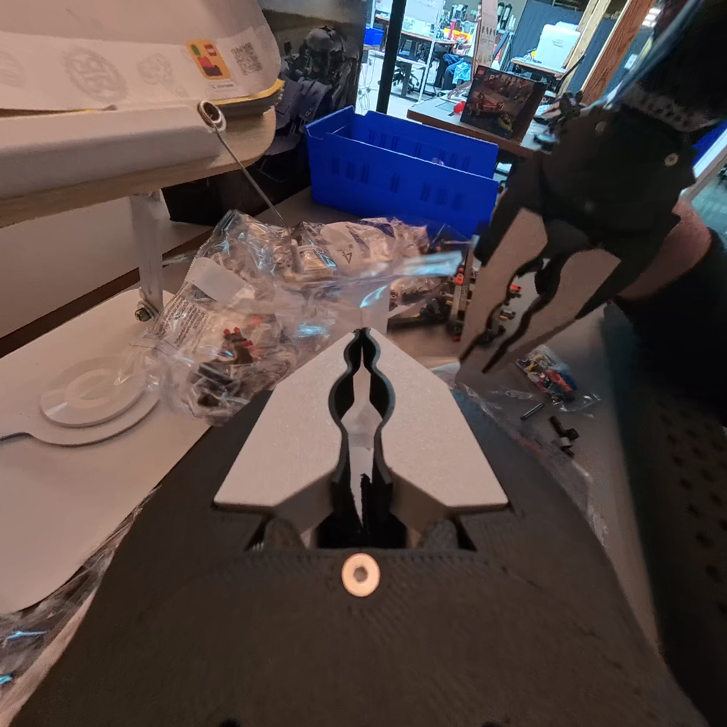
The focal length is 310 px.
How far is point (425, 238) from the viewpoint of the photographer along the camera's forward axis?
0.416 meters

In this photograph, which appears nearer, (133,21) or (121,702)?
(121,702)

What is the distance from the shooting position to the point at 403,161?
0.417m

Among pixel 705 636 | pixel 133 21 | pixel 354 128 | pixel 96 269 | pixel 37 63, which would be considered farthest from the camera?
pixel 354 128

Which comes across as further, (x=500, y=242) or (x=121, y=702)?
(x=500, y=242)

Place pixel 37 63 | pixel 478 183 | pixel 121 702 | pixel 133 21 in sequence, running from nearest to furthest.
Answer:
pixel 121 702, pixel 37 63, pixel 133 21, pixel 478 183

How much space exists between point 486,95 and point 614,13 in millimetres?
5785

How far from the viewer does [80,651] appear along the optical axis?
0.045 metres

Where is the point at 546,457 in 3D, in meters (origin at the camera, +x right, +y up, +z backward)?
(0.157, -0.081, -0.262)

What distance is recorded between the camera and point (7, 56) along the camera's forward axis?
0.103 meters

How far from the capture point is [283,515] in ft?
0.207

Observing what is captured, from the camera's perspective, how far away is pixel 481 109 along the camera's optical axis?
135.4cm

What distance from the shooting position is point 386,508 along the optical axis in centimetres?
19.9

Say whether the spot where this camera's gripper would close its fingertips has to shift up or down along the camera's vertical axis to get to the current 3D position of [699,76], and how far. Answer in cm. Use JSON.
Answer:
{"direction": "up", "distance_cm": 9.1}

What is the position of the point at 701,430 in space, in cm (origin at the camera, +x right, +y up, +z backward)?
(31.6, -6.3, -28.5)

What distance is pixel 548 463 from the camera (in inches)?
10.19

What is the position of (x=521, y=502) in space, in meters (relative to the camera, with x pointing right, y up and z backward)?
(0.033, -0.029, -0.064)

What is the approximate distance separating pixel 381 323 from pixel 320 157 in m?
0.325

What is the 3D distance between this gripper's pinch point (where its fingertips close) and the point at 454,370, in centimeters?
18.3

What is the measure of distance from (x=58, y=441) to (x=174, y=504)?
210 millimetres

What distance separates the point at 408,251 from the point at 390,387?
346 millimetres

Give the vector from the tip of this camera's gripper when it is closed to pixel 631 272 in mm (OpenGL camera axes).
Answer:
(158, 38, -28)

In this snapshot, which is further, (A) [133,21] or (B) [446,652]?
(A) [133,21]

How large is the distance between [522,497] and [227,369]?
0.763ft

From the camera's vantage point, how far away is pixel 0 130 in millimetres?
95

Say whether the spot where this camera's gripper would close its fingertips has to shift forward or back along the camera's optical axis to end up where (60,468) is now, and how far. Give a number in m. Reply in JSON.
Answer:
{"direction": "forward", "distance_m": 0.042}

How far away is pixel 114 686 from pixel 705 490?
0.369 meters
